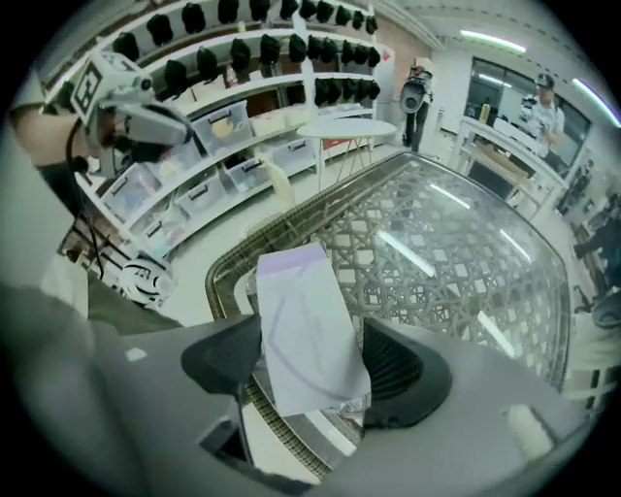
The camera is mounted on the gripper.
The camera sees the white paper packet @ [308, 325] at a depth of eighty-seven millimetres.
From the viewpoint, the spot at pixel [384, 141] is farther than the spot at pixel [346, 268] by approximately one thousand seven hundred fifty-three millimetres.
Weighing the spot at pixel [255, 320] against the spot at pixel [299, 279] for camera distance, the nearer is the spot at pixel [255, 320].
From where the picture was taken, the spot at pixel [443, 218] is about two hundred twenty-three millimetres away.
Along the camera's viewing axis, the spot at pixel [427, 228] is two hundred eighteen millimetres out.
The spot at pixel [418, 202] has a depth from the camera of two hundred fifty-five millimetres.
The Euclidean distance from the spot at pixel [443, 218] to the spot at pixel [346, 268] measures two hundred twenty millimetres.
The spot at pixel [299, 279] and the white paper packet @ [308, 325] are thirty-two millimetres apart.
